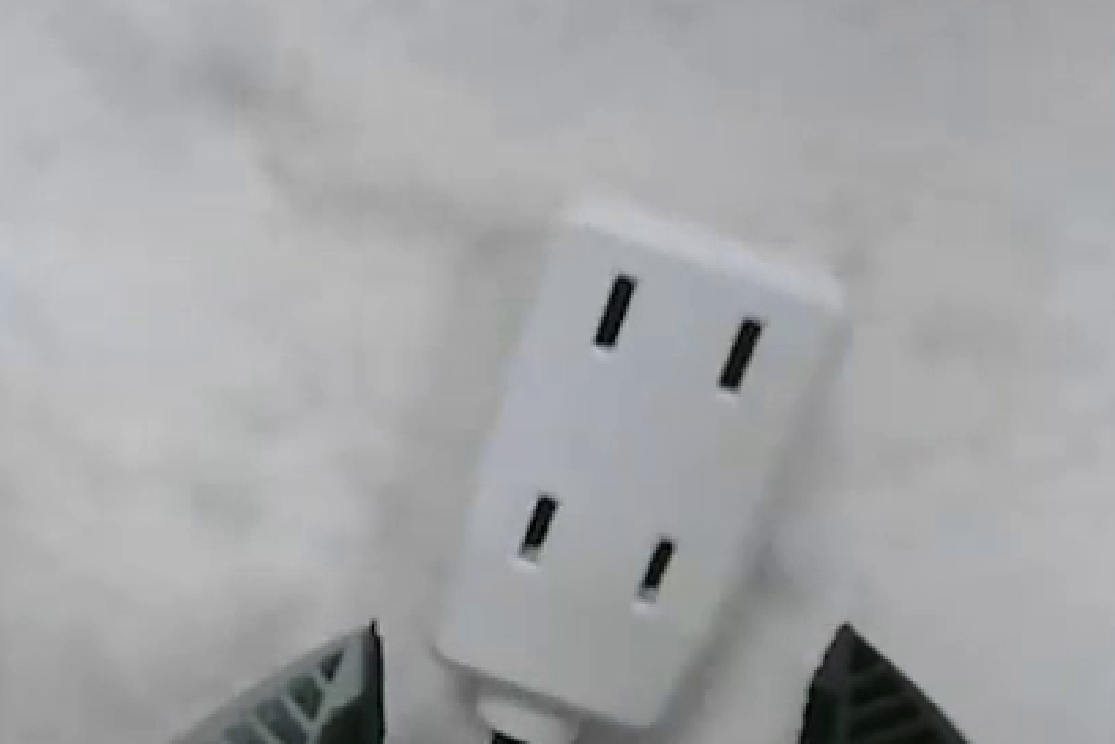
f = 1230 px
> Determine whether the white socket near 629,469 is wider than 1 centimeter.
Yes
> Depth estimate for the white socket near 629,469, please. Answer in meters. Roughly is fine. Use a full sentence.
The white socket near 629,469 appears at a camera distance of 0.12 meters.
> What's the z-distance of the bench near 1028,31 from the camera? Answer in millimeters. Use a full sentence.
The range from the camera to the bench near 1028,31 is 124 millimeters.
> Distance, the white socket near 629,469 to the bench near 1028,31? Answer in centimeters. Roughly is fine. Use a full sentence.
The white socket near 629,469 and the bench near 1028,31 are 6 centimeters apart.
